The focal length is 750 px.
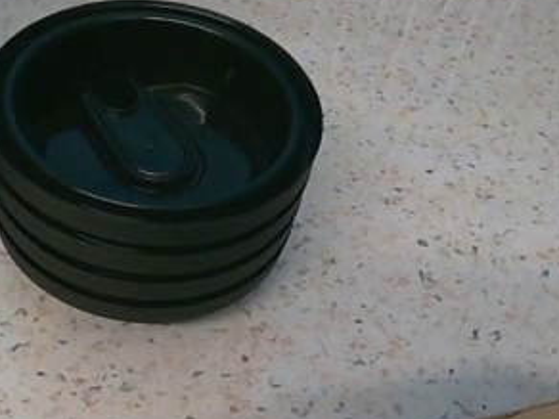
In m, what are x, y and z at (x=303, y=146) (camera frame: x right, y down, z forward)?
(0.006, -0.016, 0.200)

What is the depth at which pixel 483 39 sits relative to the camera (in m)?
0.374

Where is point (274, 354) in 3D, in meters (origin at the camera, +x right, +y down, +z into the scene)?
(-0.001, 0.042, 0.214)

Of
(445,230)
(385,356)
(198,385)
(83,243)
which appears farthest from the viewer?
(445,230)

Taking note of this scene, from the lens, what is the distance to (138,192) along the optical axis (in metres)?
0.204

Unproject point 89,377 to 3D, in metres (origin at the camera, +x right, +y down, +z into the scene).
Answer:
(-0.052, 0.046, 0.197)

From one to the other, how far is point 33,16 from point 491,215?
20.7cm

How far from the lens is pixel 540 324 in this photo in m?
0.243

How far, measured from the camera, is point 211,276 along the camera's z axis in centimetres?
19.2

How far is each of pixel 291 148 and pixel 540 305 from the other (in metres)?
0.104

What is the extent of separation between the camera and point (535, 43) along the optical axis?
37.8cm

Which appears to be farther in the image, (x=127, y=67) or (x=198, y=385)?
(x=127, y=67)

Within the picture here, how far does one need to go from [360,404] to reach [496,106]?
171 mm

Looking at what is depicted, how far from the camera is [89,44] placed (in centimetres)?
22.0

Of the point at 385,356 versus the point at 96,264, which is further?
the point at 385,356

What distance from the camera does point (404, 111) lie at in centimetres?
31.9

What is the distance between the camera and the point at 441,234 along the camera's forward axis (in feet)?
0.873

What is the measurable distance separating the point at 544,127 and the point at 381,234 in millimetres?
105

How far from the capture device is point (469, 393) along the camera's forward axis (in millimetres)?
217

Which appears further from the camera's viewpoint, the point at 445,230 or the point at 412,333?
the point at 445,230

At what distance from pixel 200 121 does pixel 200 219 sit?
0.061m

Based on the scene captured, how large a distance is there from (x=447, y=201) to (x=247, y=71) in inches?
3.75

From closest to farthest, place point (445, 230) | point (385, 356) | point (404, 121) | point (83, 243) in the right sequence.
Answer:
point (83, 243), point (385, 356), point (445, 230), point (404, 121)
